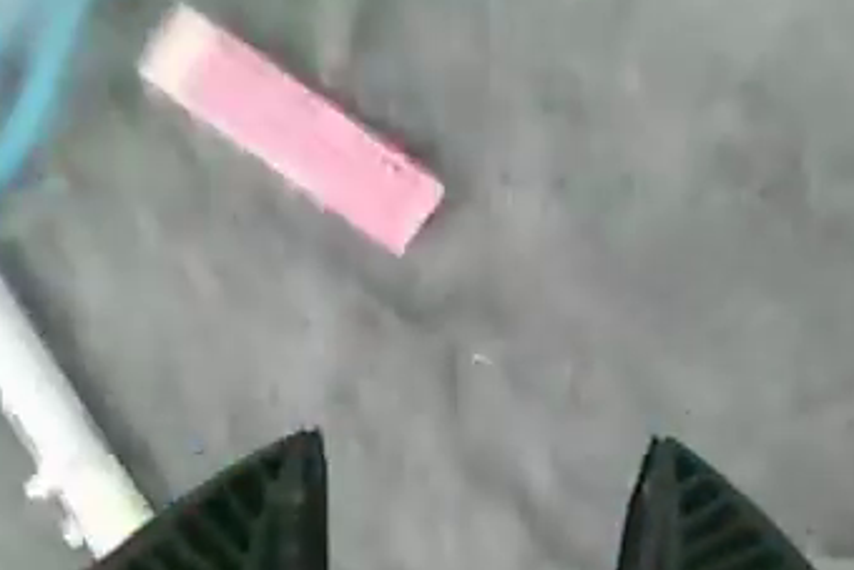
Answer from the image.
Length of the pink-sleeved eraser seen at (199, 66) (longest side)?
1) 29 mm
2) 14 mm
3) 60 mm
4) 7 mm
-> 3
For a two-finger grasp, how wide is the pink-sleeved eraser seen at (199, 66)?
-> 16 mm
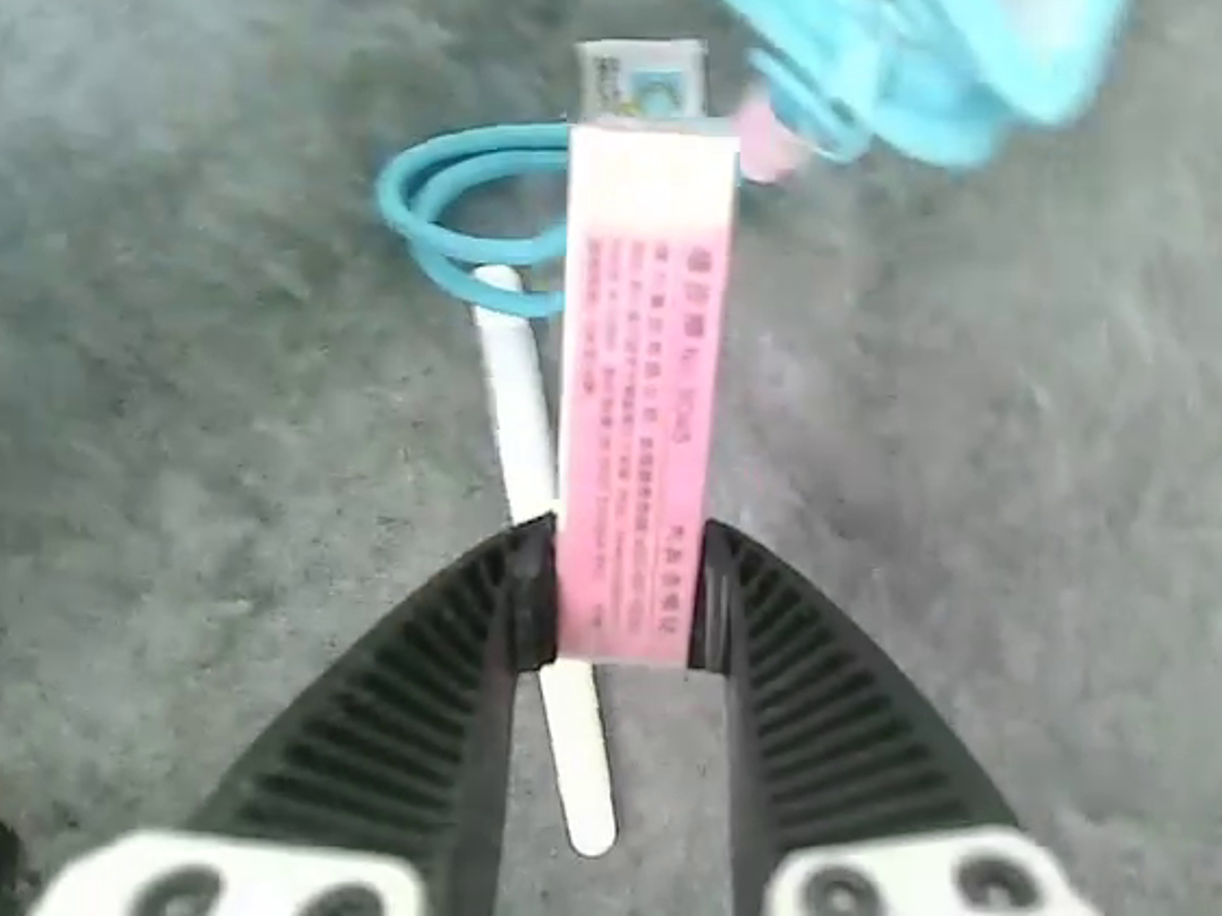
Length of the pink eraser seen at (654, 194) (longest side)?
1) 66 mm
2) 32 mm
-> 1
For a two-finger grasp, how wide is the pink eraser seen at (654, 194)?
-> 17 mm
